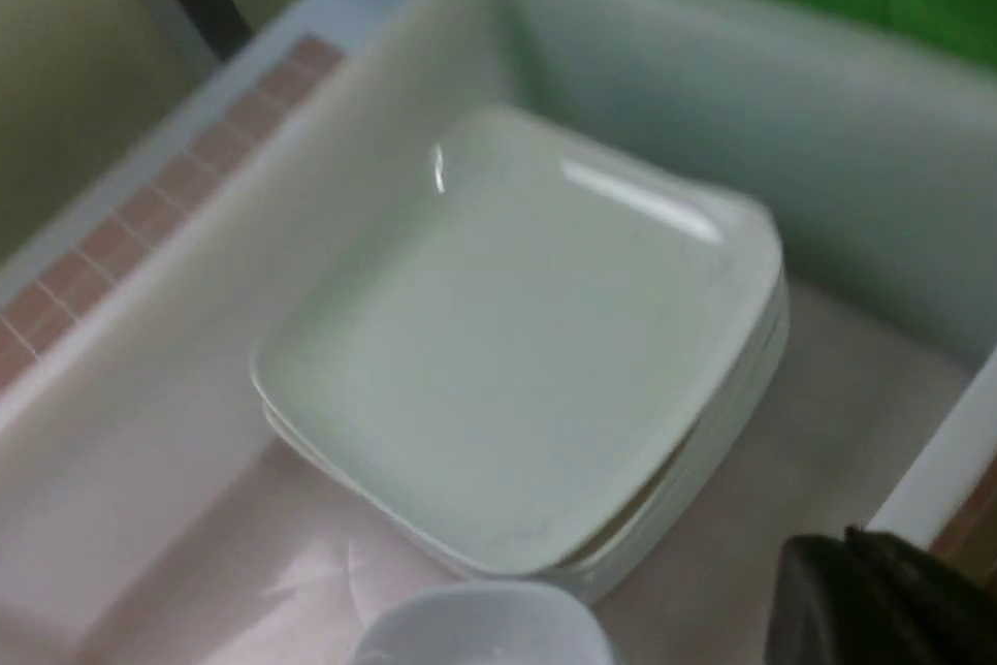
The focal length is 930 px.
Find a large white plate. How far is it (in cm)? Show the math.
Position in the image: (492, 372)
Edge pixels: (376, 503), (662, 172)
Apparent span = sqrt((662 - 376)^2 + (503 - 172)^2) = 437 px
Physical span ≈ 24.2 cm
Distance = focal length * physical span / apparent span = 930 * 24.2 / 437 = 51.5 cm
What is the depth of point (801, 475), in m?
0.498
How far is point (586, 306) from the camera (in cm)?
51.5
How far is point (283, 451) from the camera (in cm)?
59.9
